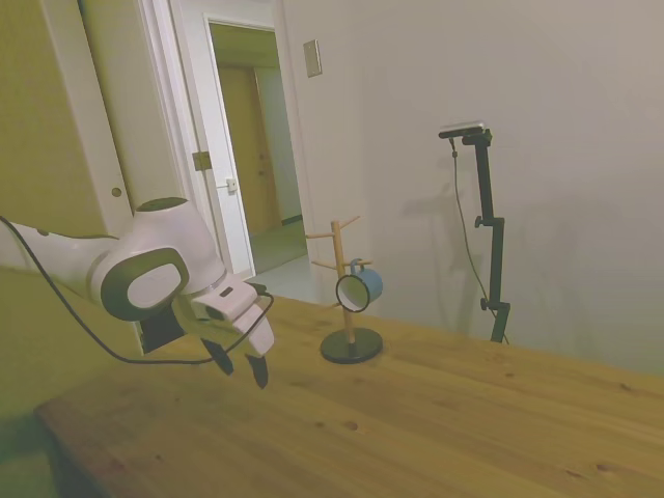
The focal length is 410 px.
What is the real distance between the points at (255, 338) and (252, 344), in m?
0.012
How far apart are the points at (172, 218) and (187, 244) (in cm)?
4.0
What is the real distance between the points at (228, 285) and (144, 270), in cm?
13.7
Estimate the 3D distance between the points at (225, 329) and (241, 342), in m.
0.033
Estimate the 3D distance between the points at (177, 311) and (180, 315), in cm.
0.9
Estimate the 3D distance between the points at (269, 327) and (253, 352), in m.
0.045
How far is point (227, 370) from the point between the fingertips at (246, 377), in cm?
4.1
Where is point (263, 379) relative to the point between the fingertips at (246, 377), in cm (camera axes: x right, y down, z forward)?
3.6, -0.8, -3.8
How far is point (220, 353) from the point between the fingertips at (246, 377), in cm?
6.3
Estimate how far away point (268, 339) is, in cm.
61.9
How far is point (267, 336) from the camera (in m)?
0.618
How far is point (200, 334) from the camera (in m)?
0.693
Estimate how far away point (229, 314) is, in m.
0.576
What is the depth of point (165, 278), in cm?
52.5
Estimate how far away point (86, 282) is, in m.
0.531
